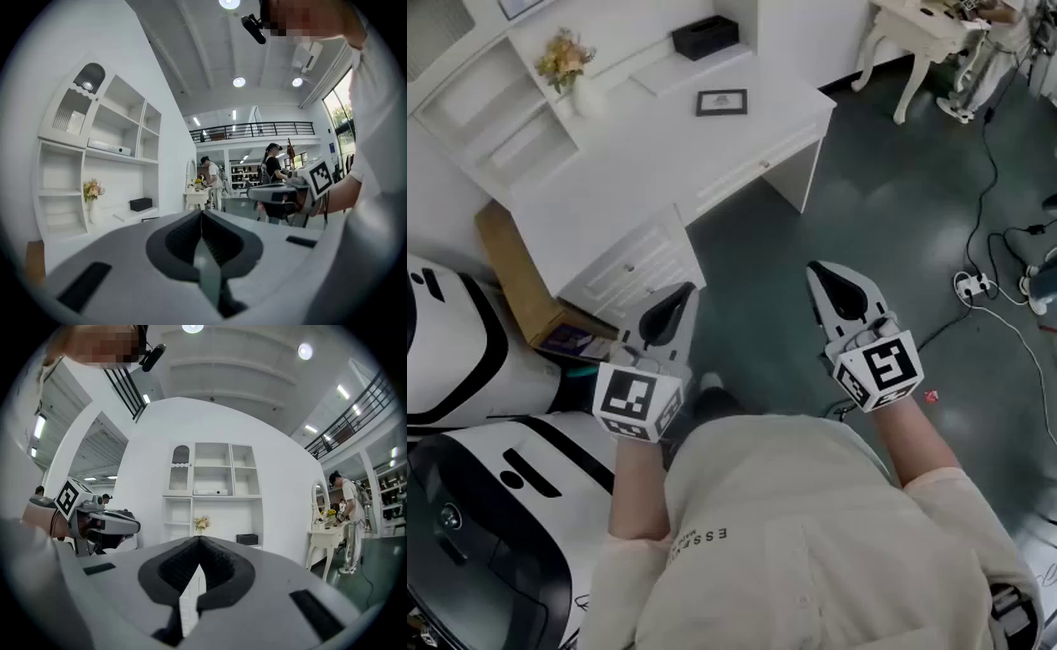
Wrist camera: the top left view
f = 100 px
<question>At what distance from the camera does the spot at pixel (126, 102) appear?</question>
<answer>That's 77.5 centimetres.</answer>
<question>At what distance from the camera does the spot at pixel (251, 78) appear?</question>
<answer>That's 358.9 centimetres.</answer>
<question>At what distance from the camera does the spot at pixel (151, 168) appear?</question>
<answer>That's 101.3 centimetres.</answer>
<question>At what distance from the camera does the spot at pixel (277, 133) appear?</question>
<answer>That's 411.5 centimetres.</answer>
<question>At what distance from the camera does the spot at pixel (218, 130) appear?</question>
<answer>That's 511.7 centimetres.</answer>
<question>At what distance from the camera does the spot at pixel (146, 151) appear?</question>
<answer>That's 105.1 centimetres.</answer>
